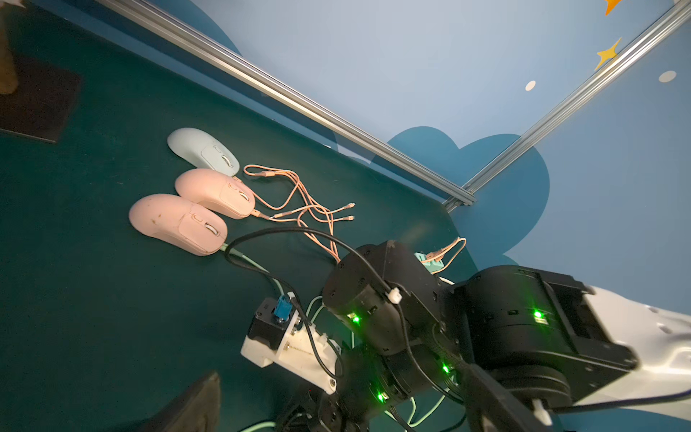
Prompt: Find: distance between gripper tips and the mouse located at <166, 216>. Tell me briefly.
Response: Approximately 28.2 centimeters.

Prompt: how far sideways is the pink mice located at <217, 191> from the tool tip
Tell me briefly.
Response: Around 17.5 centimeters left.

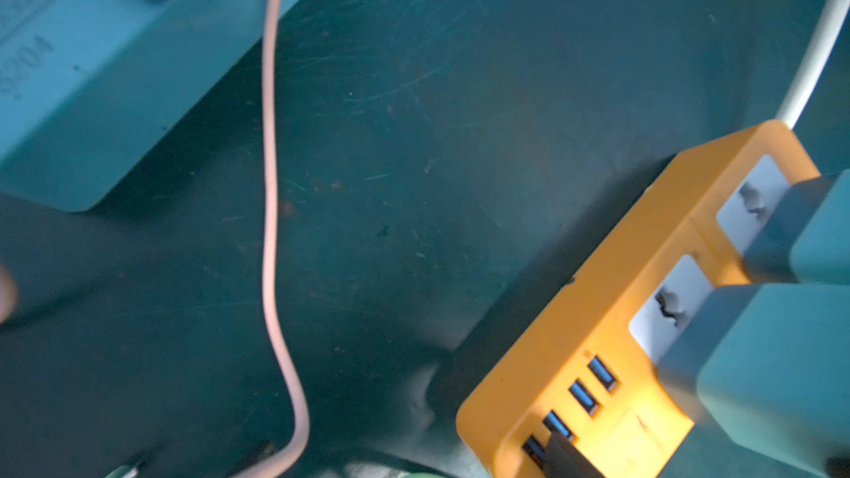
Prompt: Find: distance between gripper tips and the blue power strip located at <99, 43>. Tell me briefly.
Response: Approximately 12.5 centimeters.

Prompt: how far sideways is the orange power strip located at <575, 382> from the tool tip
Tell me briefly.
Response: Around 5.2 centimeters right.

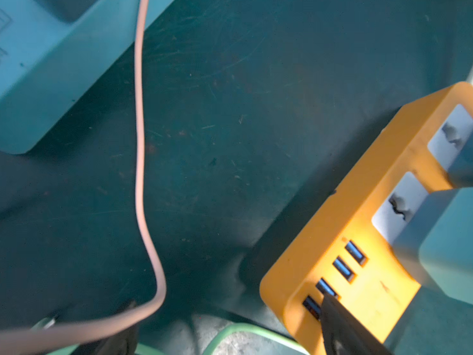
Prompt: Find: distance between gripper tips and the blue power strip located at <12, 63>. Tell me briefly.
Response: Approximately 12.3 centimeters.

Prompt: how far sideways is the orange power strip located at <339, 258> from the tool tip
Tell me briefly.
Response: Around 5.1 centimeters right.

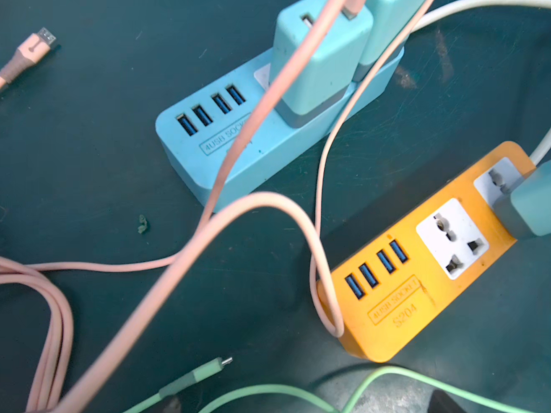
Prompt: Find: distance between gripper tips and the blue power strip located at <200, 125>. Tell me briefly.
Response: Approximately 12.8 centimeters.

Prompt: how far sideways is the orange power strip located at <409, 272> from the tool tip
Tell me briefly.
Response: Around 5.6 centimeters right.

